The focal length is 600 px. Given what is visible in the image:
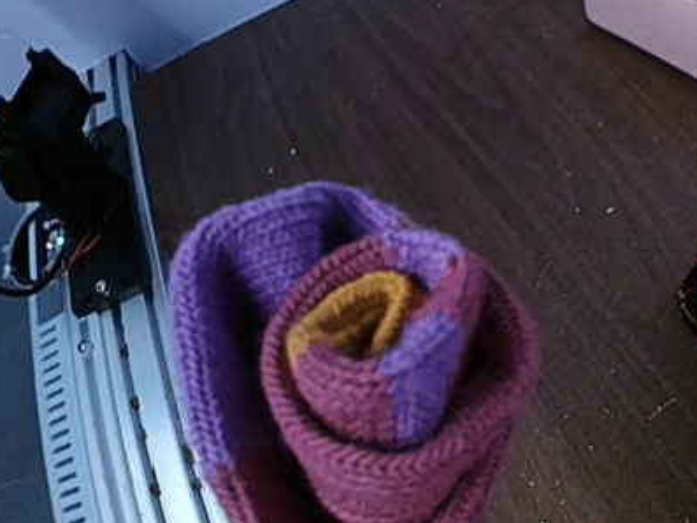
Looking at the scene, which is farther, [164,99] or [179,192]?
[164,99]

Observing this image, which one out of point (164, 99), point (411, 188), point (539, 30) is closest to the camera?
point (411, 188)

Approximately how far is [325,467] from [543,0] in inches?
19.56

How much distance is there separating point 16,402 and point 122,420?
0.347ft

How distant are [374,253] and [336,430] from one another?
0.023 meters

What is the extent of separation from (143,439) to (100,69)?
416 millimetres

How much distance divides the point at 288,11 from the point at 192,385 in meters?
0.546

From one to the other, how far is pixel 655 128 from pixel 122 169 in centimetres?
42.6

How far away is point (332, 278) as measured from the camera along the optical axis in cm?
7.1

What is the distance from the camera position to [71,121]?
37.6 centimetres

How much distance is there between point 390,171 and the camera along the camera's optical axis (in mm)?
413

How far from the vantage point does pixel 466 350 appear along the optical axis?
62 mm

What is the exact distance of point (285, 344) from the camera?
0.215ft

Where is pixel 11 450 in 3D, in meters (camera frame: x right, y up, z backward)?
(-0.250, -0.146, -0.383)

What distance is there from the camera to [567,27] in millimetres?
435

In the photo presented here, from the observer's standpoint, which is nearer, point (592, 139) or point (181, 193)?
point (592, 139)

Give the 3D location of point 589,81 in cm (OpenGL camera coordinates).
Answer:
(17.9, 13.1, -40.4)

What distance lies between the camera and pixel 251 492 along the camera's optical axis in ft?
0.199

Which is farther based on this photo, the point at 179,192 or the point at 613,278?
the point at 179,192

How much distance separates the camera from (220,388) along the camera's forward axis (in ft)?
0.211

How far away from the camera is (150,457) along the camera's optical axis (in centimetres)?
36.1

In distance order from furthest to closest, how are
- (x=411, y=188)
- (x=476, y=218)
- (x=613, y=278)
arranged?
(x=411, y=188), (x=476, y=218), (x=613, y=278)

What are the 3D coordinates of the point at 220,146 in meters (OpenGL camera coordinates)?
(-0.105, 0.093, -0.474)
